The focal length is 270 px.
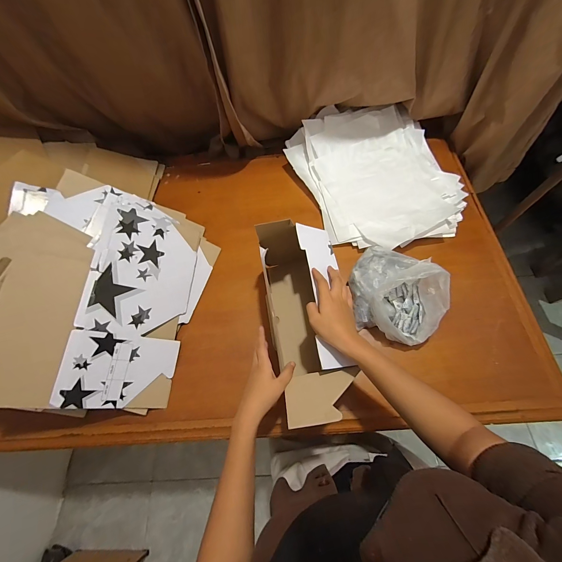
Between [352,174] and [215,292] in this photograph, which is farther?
[352,174]

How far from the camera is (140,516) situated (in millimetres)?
1056

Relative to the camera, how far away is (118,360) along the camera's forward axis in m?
0.54

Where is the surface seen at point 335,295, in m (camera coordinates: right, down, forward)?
(0.093, 0.025, 0.456)

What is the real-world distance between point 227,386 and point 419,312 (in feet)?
1.42

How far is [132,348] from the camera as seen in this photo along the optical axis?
0.55 metres

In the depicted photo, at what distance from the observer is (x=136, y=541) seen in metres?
1.03

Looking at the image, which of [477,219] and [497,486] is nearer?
[497,486]

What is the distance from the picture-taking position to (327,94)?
2.296 ft

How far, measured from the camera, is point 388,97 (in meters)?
0.71

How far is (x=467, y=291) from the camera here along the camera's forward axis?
0.61 meters

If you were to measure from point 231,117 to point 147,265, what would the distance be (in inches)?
17.00

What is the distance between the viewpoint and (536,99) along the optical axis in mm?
597

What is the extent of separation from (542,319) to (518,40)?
125.8cm

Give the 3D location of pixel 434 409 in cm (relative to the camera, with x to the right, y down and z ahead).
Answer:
(20.9, 17.5, 36.1)

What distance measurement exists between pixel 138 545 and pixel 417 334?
131.6 cm

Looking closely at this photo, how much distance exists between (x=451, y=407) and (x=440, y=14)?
0.76 metres

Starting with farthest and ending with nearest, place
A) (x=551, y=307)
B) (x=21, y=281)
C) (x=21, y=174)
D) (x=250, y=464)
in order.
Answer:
(x=551, y=307) → (x=21, y=174) → (x=21, y=281) → (x=250, y=464)

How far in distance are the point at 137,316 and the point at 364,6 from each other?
758 mm

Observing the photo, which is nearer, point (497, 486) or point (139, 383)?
point (497, 486)

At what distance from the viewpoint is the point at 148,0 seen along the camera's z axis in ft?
1.72

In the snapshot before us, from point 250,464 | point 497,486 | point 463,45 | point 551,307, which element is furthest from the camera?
point 551,307

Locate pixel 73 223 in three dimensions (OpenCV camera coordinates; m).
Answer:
(-0.455, -0.125, 0.583)
